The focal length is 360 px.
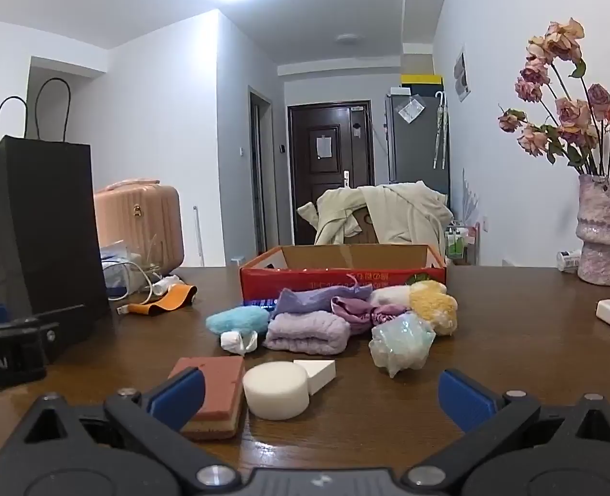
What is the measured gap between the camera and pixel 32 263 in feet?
1.294

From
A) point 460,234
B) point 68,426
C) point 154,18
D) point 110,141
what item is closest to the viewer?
point 68,426

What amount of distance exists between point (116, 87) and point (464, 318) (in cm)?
379.5

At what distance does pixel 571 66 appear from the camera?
69.8 cm

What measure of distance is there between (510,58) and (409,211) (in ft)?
2.780

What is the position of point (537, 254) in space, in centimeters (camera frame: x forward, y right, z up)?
(112.3, 85.5, -0.2)

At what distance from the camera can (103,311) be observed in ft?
1.955

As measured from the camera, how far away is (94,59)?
9.373 ft

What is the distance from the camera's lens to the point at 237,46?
10.471 ft

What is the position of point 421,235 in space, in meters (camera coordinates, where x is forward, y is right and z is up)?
(1.265, 0.423, 0.051)

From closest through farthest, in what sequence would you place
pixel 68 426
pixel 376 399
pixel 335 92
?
pixel 68 426 < pixel 376 399 < pixel 335 92

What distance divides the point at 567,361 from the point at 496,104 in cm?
157.2

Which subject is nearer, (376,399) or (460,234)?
(376,399)

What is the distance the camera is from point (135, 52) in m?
2.940

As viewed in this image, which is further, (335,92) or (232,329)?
(335,92)

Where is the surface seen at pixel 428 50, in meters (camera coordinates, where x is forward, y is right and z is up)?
(3.290, 1.283, 2.175)

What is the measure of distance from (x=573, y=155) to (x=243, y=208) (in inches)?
125.60

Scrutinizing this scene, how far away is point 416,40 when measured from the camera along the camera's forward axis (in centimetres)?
325.5

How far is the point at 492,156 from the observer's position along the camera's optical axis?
167.8 centimetres

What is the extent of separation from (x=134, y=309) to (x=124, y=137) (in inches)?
124.95

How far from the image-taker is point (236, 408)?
0.282 m

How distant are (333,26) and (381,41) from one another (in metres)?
0.699
